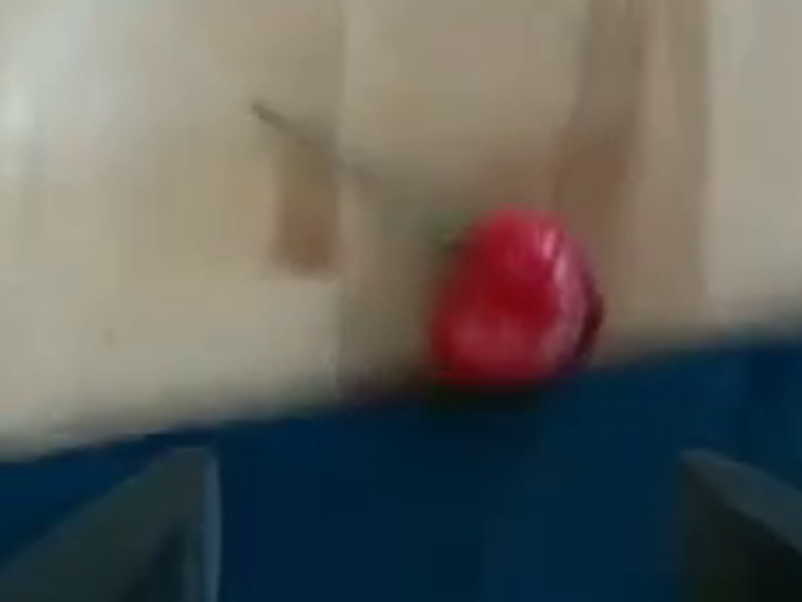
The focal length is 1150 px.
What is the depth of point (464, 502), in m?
0.17
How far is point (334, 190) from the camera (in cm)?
16.3
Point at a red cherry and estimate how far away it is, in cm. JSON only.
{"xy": [516, 327], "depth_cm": 16.0}
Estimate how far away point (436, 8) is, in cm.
16.0
